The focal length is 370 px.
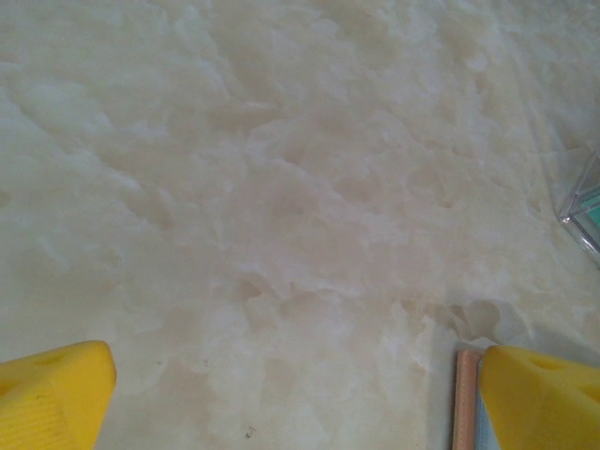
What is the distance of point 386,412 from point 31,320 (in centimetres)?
17.8

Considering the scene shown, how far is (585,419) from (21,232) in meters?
0.200

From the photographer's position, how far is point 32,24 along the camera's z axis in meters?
0.185

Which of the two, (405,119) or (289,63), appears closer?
(289,63)

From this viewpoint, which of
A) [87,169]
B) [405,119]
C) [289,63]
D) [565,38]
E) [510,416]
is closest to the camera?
[510,416]

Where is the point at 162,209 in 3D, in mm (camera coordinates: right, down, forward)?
(-66, -9, 185)

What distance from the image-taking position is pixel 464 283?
0.776 ft

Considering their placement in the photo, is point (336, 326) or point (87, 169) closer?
point (87, 169)

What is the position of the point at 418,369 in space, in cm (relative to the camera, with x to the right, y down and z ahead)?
(7.2, 8.1, 21.0)

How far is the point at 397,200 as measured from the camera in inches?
9.24

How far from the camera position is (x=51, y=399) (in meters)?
0.071

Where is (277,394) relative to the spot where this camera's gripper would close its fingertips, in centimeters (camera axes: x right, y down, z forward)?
(-0.9, 4.8, 8.7)

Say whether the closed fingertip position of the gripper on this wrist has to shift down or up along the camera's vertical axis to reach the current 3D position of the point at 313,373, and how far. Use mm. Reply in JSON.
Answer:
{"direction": "down", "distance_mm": 41}

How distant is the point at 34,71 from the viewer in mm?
180

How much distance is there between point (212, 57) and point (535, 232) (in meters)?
0.255

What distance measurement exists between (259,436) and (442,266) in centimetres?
14.6

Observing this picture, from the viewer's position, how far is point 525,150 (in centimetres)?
28.9

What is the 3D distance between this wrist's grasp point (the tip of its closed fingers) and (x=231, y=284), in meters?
0.099

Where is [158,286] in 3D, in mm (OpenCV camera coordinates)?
(-64, 28, 175)

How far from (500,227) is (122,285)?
244 millimetres

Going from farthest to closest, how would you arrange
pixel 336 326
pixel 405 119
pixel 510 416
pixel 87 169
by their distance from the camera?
pixel 405 119
pixel 336 326
pixel 87 169
pixel 510 416

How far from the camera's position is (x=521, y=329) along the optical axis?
24.3cm

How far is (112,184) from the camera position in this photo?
17.9 centimetres

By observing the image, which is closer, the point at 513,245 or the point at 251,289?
the point at 251,289

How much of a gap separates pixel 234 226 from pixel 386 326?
4.05 inches

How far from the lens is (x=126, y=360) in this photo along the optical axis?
0.163 m

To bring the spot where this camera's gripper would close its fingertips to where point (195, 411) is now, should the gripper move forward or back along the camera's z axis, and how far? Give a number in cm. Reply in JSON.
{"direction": "forward", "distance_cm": 7.3}
